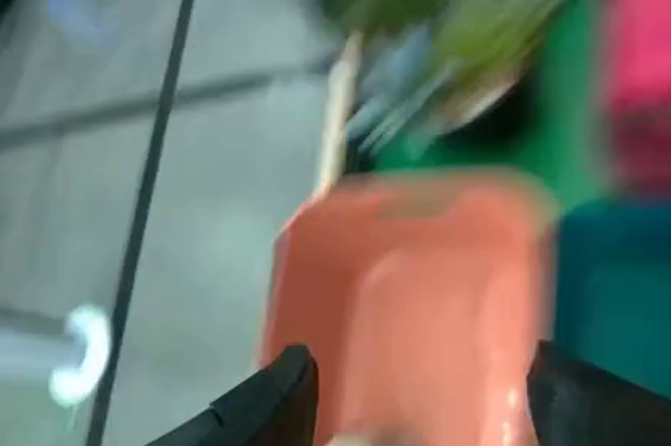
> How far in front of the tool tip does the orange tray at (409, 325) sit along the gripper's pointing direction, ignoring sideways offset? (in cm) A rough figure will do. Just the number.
19
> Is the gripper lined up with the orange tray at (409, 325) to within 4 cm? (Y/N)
N
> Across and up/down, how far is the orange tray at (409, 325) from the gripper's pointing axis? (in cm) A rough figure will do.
right 1, down 8
